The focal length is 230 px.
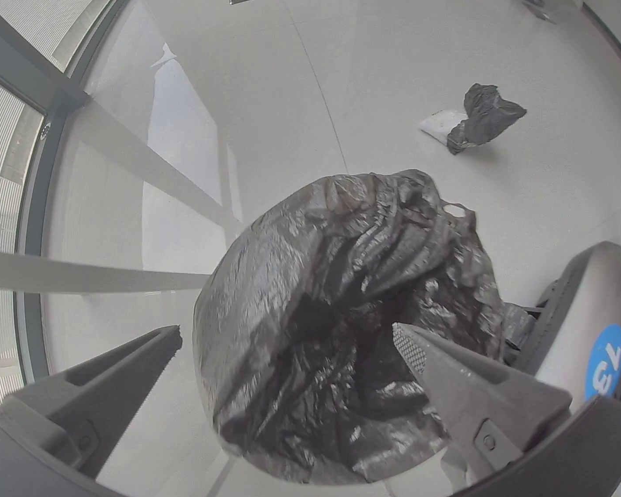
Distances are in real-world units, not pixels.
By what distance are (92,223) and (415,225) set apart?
0.678 m

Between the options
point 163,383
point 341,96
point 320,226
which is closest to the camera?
point 320,226

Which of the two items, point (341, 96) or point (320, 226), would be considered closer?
point (320, 226)

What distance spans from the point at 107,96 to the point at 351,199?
897mm

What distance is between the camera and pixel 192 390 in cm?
37.7

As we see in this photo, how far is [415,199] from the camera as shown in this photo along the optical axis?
16.2 centimetres

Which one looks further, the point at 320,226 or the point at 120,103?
the point at 120,103

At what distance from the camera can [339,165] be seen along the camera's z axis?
16.76 inches

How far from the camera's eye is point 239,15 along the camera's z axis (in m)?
0.499

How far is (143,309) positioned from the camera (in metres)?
0.395

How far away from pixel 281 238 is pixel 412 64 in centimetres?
62.6

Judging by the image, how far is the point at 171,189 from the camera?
0.425 metres

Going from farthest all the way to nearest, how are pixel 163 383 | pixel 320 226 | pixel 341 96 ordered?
pixel 341 96, pixel 163 383, pixel 320 226

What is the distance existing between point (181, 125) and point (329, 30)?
0.504m

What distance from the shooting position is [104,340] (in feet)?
1.259

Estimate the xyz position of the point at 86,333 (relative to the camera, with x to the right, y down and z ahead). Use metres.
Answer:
(-0.533, 0.233, 0.384)

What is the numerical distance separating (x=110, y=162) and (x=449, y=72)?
3.139 feet

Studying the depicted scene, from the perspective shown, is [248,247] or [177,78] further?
[177,78]

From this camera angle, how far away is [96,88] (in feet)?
1.577

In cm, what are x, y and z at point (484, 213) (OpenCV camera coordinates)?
(36.1, -6.0, 41.0)

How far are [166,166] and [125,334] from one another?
0.392 m

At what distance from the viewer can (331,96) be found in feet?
1.464

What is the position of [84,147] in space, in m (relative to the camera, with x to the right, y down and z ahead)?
(-0.692, -0.293, 0.447)
